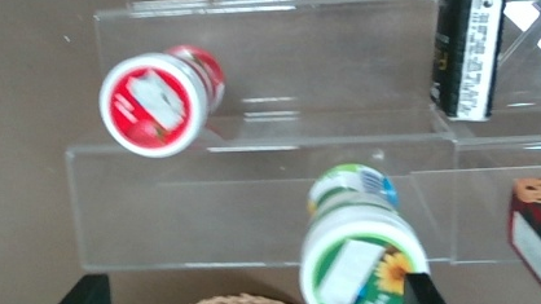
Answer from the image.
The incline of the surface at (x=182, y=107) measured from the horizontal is 3°.
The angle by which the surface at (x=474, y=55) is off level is 3°.
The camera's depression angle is 73°.
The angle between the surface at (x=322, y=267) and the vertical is 86°.
